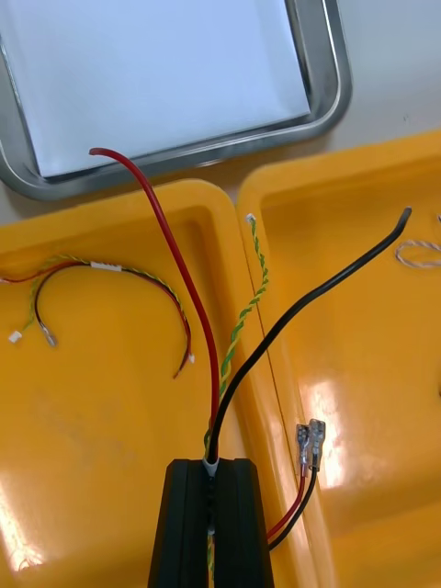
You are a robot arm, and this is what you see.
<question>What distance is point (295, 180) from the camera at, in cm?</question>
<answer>roughly 22.5 centimeters</answer>
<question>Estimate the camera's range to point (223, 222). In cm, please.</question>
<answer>roughly 22.5 centimeters</answer>
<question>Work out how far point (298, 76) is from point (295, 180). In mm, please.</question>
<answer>roughly 114 millimeters</answer>
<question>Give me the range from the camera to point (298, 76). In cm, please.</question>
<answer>roughly 28.0 centimeters</answer>
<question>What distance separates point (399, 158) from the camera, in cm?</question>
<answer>roughly 23.1 centimeters</answer>
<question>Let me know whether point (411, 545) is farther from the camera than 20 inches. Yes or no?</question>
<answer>no</answer>
